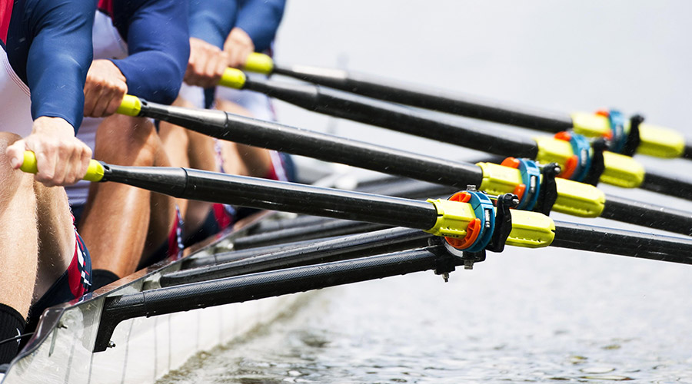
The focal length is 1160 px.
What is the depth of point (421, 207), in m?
2.239
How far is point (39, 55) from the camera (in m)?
2.262
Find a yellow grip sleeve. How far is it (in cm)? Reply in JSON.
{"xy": [88, 177], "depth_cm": 203.2}
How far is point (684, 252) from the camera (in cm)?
253.2
